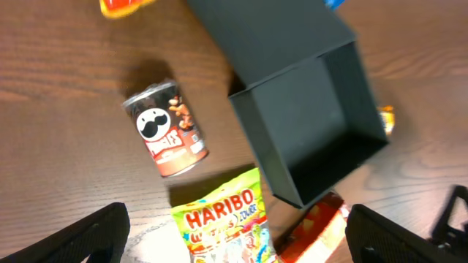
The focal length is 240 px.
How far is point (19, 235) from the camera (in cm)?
27.7
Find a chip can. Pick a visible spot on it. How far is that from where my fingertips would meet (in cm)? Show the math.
Where the fingertips would meet: pixel (233, 215), depth ≈ 9.5 cm
Chip can: pixel (156, 109), depth ≈ 26.8 cm
Ahead = object depth − fingertip depth = 26.8 − 9.5 = 17.3 cm
Right of the fingertips ≈ -8.8 cm
Down from the fingertips ≈ -5.9 cm
Total distance = √(ahead² + right² + down²) = √(17.3² + (-8.8)² + (-5.9)²) = 20.3 cm
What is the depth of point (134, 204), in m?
0.322
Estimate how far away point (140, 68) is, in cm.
31.9
